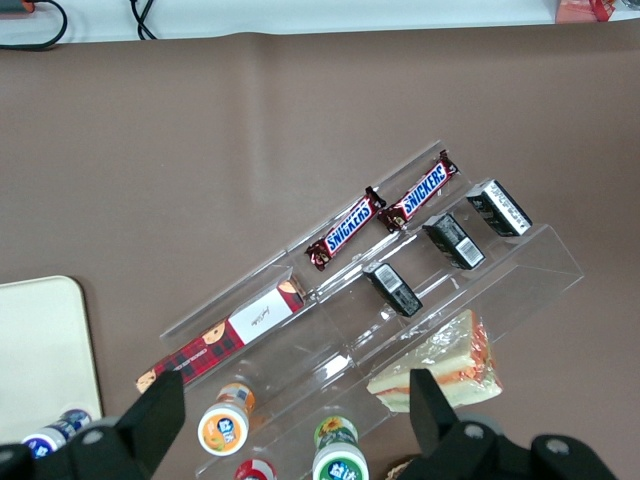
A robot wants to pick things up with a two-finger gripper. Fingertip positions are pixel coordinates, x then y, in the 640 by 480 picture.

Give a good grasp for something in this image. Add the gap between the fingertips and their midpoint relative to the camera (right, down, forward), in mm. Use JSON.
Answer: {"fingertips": [[200, 406], [256, 433]], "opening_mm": 75, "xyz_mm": [-114, 214, 457]}

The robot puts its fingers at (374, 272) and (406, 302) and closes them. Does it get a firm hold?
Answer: No

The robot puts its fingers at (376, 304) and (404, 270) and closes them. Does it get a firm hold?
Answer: Yes

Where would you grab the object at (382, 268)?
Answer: [[375, 300], [406, 273]]

